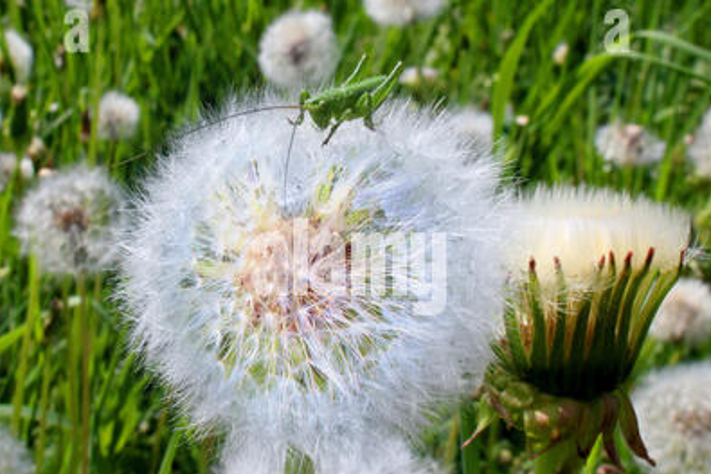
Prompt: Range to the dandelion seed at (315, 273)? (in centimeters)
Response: about 19.8 cm

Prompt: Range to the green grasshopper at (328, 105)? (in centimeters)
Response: about 19.8 cm

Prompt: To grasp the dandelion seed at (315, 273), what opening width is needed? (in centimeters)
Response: about 4.6 cm

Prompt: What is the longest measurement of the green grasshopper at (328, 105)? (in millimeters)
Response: about 39 mm

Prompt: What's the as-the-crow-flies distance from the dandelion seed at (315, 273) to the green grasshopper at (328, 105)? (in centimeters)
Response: about 2.3 cm

